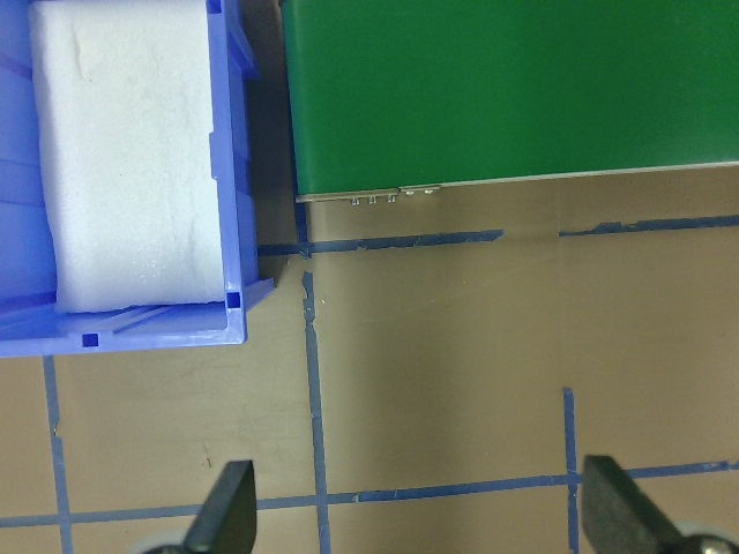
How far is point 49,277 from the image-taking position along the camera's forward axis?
1.468ft

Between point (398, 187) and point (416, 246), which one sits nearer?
point (398, 187)

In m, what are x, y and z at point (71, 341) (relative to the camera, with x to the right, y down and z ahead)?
(-0.198, 0.042, 0.348)

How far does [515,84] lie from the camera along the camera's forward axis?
42.0 centimetres

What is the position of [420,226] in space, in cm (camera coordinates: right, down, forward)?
(4.3, -4.5, 49.2)

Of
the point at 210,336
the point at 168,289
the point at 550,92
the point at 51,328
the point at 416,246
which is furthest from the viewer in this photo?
the point at 416,246

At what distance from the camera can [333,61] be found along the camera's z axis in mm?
410

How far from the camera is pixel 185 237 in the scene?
1.478 feet

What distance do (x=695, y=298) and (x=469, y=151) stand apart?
0.900ft

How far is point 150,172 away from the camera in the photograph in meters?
0.447

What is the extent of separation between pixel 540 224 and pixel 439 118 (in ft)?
0.494

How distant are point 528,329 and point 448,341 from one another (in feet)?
0.249

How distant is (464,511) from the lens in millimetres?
510

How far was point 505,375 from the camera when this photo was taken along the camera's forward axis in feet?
1.654

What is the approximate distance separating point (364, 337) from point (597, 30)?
322 millimetres

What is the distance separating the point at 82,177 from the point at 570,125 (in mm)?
401

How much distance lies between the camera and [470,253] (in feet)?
1.625

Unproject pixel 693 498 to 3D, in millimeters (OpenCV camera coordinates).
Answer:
(312, 217, 520)

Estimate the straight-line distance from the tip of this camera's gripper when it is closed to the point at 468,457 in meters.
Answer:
0.373

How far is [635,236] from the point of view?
501 mm

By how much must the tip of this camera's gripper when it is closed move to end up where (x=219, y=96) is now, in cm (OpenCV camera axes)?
(-11.4, -17.7, 19.2)

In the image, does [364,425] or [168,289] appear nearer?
[168,289]

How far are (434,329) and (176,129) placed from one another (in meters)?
0.286

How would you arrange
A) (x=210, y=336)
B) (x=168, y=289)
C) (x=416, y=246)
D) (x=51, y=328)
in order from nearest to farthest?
1. (x=210, y=336)
2. (x=51, y=328)
3. (x=168, y=289)
4. (x=416, y=246)

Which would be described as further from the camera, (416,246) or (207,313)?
(416,246)

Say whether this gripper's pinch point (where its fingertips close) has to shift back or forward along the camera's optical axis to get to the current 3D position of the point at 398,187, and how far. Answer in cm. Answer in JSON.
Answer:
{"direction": "forward", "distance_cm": 25.9}

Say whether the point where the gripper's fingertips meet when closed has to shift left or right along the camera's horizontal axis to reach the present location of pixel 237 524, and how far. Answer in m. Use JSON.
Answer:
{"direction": "left", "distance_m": 0.045}
